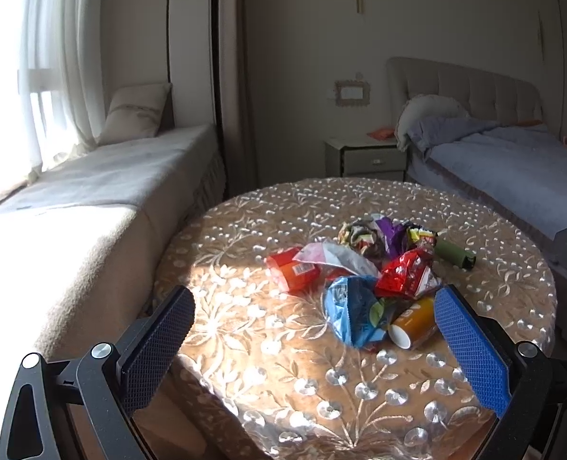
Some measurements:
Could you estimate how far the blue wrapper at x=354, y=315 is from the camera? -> That's 0.309 meters.
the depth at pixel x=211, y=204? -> I'd say 1.110 meters.
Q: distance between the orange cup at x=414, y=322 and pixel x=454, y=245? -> ~0.231 meters
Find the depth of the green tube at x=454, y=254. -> Somewhere near 0.439 meters.
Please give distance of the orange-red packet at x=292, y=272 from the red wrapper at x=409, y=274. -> Straight line: 0.166 meters.
